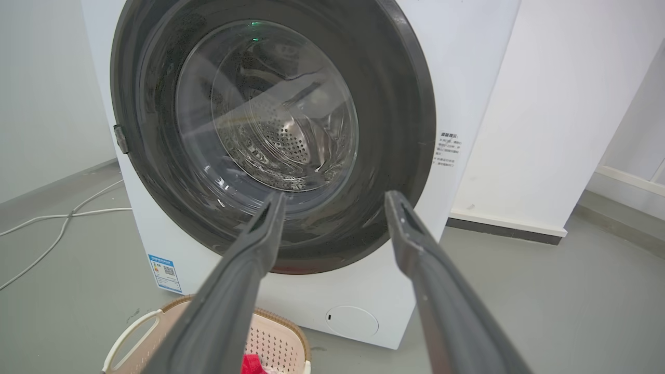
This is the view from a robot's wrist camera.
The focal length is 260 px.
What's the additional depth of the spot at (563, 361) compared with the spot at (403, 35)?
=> 28.0 centimetres
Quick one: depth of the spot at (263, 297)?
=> 57.6 centimetres
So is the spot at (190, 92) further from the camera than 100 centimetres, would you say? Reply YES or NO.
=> NO
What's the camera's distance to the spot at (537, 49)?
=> 73.4 centimetres
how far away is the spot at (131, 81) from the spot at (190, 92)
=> 8.4 centimetres
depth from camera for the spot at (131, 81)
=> 38.6 centimetres
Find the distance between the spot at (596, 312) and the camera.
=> 68.4 centimetres
